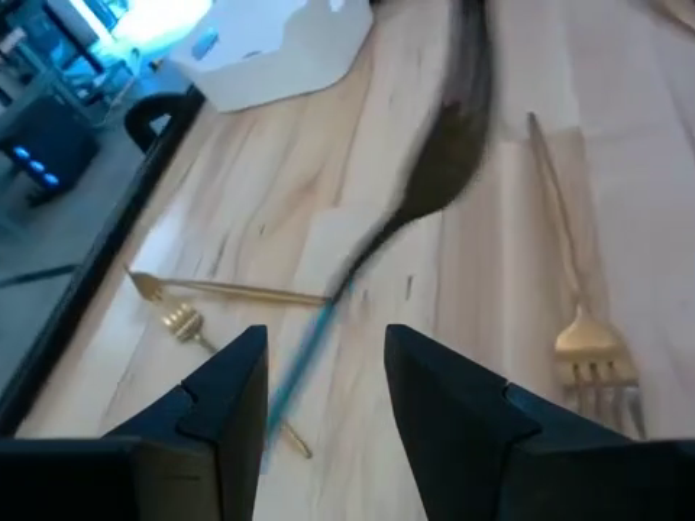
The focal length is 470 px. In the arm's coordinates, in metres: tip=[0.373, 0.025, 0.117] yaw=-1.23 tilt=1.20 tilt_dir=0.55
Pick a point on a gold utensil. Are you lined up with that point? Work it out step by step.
Gold utensil: at (595, 368)
Spot straight below the gripper: (462, 511)
Offset right in the image ~ 0.069 m
Offset up in the image ~ 0.044 m
Image right, in the arm's axes = (cos(yaw), sin(yaw)) = (cos(-1.23), sin(-1.23)) = (0.334, -0.942)
Image up, in the arm's axes = (-sin(yaw), cos(yaw)) = (0.942, 0.334)
Move = offset right * image right + offset up * image up = 0.069 * (0.334, -0.942) + 0.044 * (0.942, 0.334) = (0.064, -0.050) m
New position = tip + move = (0.373, 0.025) + (0.064, -0.050) = (0.437, -0.025) m
Distance to move = sqrt(0.064**2 + (-0.050)**2) = 0.081 m
Lined up (within 0.02 m)? 0.081 >= 0.02, so no
